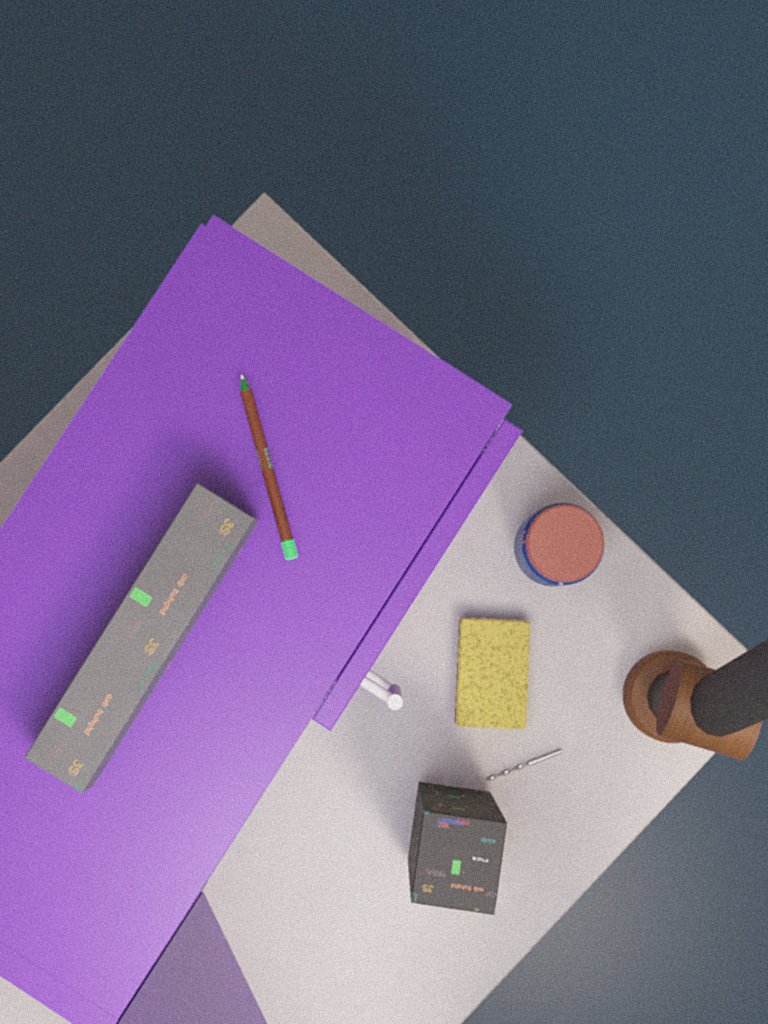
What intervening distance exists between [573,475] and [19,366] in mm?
868

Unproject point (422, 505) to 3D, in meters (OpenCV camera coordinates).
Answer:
(0.024, -0.004, 0.942)

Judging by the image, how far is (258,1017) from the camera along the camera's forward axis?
53.08 inches

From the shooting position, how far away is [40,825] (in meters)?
0.930

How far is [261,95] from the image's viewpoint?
234.1cm

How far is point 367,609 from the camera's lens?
0.938 meters

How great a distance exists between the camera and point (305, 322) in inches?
37.38

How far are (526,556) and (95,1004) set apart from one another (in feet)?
1.830

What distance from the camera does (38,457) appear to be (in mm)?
1409

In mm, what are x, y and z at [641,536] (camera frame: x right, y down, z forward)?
(393, 37, 2297)

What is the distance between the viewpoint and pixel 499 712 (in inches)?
53.83

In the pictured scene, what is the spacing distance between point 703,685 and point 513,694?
0.850 ft

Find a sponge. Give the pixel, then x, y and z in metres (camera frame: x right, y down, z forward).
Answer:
(492, 673), at (0.099, 0.147, 1.369)

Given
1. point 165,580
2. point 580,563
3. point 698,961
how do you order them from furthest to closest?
point 698,961, point 580,563, point 165,580

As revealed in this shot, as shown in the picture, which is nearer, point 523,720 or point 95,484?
point 95,484

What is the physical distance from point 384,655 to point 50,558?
1.681ft

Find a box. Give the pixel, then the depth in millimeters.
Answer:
(456,848), 1189 millimeters

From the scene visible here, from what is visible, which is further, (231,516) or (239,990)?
(239,990)

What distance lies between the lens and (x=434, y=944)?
1.380 metres
